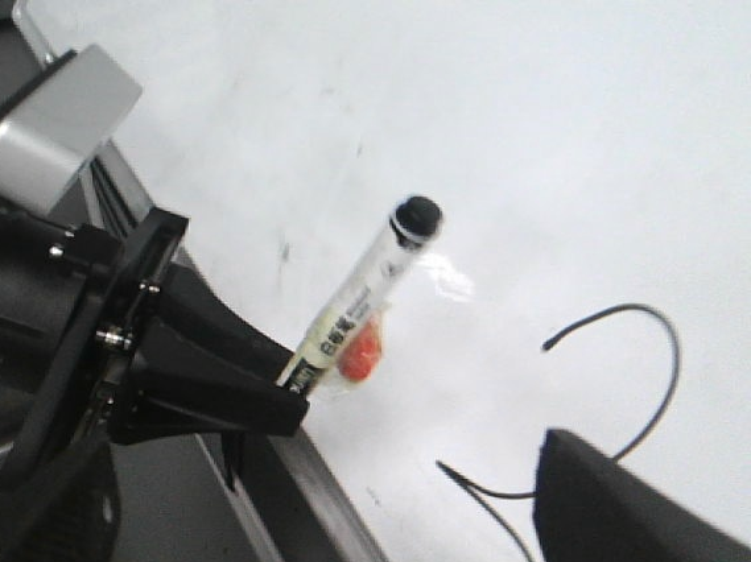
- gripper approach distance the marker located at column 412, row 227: 3.6 inches.
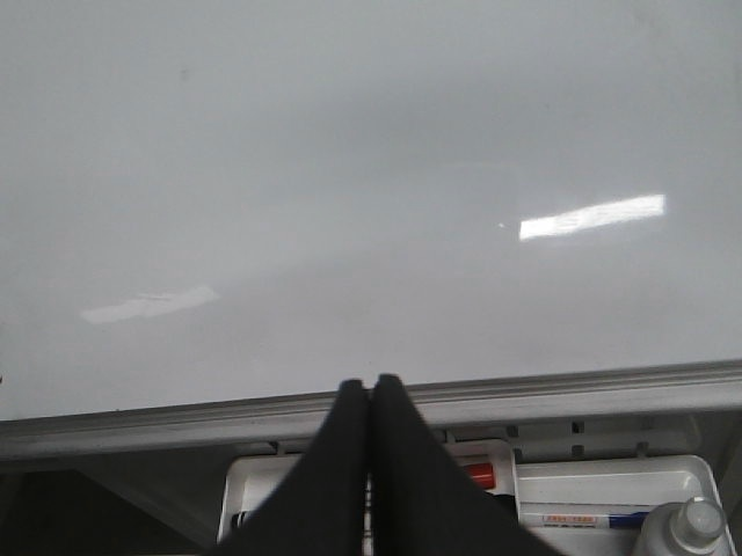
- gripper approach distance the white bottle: 4.2 inches.
